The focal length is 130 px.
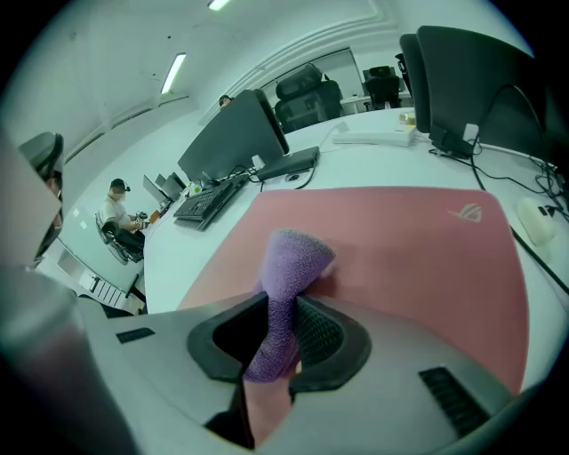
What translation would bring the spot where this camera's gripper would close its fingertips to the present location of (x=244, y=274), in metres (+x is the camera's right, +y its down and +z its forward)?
(-0.048, 0.016, 0.072)

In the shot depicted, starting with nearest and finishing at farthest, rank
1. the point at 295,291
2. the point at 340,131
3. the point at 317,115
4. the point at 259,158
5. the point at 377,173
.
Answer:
the point at 295,291 < the point at 377,173 < the point at 340,131 < the point at 259,158 < the point at 317,115

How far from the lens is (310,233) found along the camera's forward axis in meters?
0.18

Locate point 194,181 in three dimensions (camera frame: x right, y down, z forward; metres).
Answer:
(-0.629, -0.308, 0.830)

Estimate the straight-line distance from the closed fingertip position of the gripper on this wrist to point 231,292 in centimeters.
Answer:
9.4

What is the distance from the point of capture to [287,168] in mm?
340

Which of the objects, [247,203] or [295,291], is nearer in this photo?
[295,291]

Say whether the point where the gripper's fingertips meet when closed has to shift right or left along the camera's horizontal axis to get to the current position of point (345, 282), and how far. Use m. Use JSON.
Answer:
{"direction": "right", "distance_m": 0.067}

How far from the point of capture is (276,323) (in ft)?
0.29

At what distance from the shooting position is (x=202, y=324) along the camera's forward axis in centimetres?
5.2

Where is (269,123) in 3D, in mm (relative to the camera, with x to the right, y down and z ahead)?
(-38, -298, 340)

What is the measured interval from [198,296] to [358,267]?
23.6 centimetres

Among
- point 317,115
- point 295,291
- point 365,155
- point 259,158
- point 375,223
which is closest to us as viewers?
point 295,291

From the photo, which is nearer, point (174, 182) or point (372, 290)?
point (372, 290)

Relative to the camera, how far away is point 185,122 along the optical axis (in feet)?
9.55

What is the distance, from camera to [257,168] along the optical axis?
48.3cm

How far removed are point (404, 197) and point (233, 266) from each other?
0.27 metres

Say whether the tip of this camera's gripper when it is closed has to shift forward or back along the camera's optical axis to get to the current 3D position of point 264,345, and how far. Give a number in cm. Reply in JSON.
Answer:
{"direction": "back", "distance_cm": 1.9}

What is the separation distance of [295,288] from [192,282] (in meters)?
0.23

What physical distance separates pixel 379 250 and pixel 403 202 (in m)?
0.08

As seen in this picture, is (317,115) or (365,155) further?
(317,115)

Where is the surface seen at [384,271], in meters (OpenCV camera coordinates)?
(0.096, 0.044, 0.106)

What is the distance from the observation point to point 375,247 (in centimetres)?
12.5

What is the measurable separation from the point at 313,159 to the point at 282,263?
285mm

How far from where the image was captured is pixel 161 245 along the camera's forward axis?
47.2 cm

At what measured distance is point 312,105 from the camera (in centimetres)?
74.0

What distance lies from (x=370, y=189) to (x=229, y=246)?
0.26m
